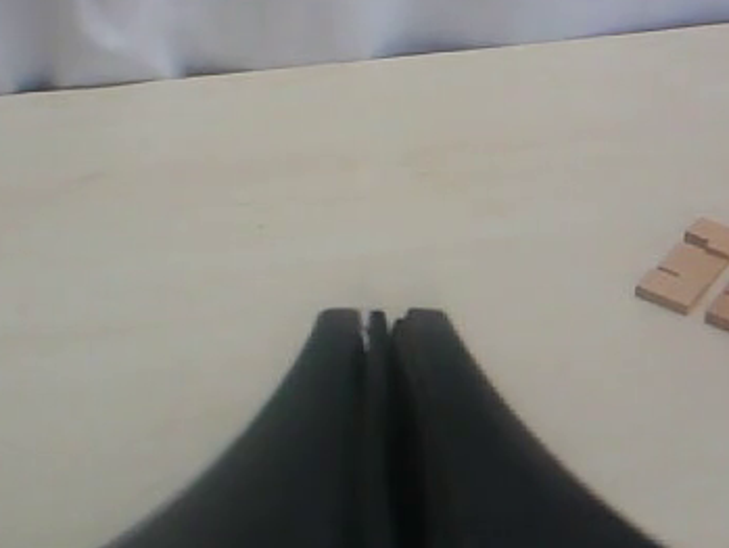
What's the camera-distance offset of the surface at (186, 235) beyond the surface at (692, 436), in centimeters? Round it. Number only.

14

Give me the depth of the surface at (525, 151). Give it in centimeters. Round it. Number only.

57

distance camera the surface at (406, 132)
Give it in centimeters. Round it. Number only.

60

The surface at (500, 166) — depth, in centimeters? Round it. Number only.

56

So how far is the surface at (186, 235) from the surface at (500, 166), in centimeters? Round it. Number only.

17

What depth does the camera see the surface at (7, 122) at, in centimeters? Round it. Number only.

63

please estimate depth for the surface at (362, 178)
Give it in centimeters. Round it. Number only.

56

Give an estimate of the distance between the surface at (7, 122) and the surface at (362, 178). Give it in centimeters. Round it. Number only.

23

